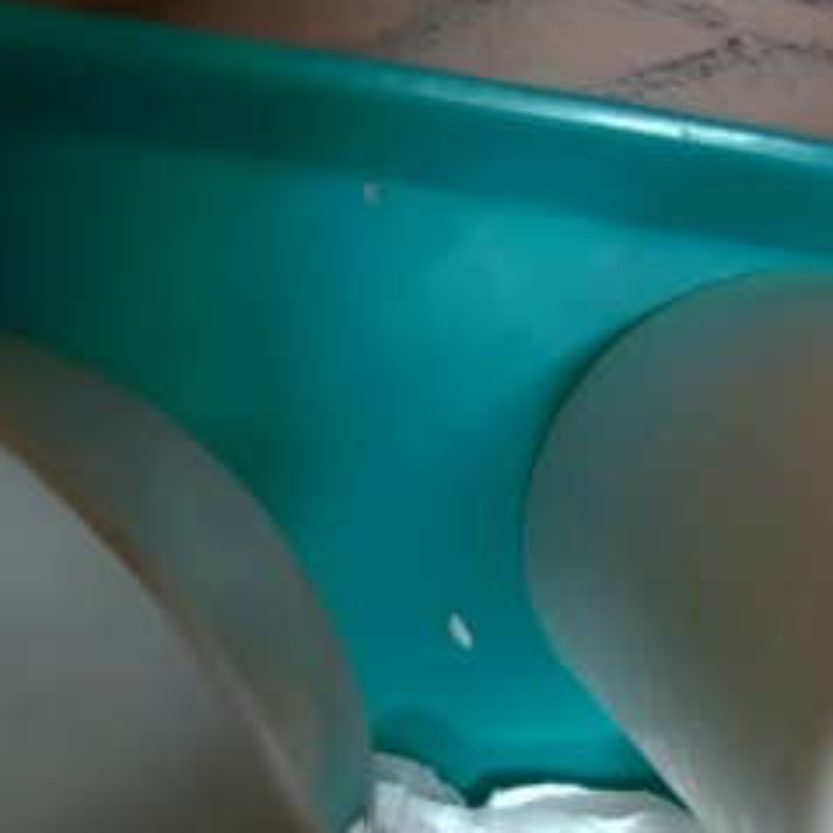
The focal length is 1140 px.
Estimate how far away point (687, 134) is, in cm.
14.3
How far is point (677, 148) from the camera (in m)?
0.144
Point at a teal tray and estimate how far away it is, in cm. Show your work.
Pixel: (337, 246)
Edges: (389, 746), (506, 88)
Apparent span = √((506 - 389)² + (746 - 88)²) = 668 px
Actual span ≈ 10.0 cm
Distance = focal length × actual span / apparent span = 1140 × 10.0 / 668 = 17.1 cm
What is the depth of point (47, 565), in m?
0.149
